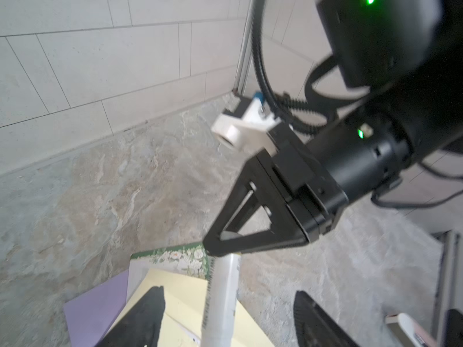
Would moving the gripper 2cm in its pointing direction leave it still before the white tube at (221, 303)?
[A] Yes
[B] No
[A] Yes
